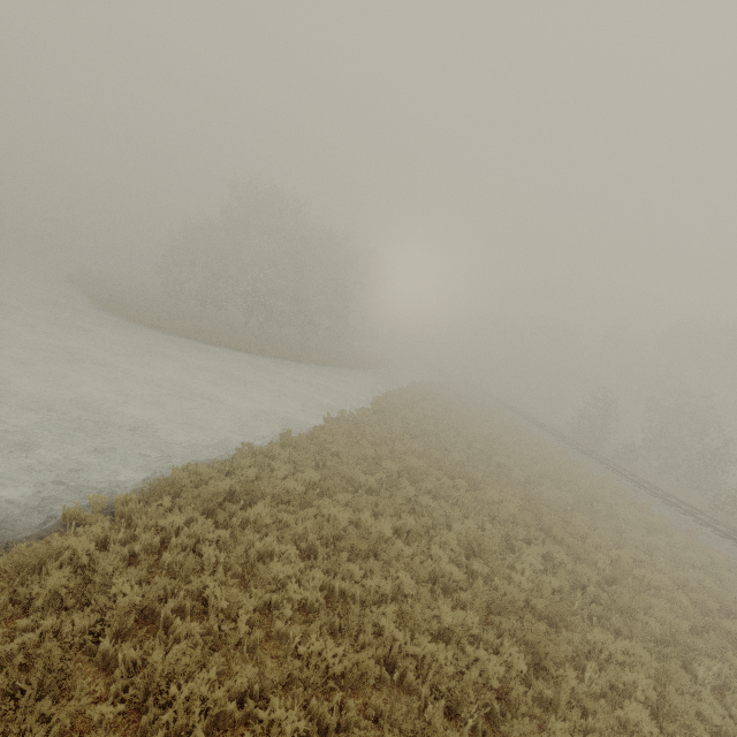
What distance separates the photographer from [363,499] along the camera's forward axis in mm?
10016

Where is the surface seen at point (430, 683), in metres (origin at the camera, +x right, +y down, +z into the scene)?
(0.91, 4.66, 5.45)

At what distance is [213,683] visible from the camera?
15.8 feet

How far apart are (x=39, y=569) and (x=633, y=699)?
9978 mm

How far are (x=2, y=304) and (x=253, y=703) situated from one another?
2807 centimetres

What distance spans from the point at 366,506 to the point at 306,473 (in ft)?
6.58

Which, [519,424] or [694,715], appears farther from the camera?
[519,424]

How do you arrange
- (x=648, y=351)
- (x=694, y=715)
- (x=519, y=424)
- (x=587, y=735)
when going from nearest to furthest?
(x=587, y=735) → (x=694, y=715) → (x=519, y=424) → (x=648, y=351)

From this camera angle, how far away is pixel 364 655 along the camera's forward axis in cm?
510

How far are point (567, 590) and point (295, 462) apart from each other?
26.6ft

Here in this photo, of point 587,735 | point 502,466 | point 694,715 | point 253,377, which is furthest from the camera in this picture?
point 253,377

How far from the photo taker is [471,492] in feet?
42.7

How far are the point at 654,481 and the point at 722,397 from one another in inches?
842

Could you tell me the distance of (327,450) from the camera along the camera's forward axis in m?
13.1

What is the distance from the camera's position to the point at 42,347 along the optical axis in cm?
1678

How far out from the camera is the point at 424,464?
14.4 m

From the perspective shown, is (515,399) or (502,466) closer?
(502,466)

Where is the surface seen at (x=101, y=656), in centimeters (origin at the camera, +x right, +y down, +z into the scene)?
(-332, 359, 459)

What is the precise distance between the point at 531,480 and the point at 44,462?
1803 cm

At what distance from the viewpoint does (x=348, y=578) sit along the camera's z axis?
7.25 m

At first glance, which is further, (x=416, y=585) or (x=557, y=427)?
(x=557, y=427)

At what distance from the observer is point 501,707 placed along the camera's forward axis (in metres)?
5.52
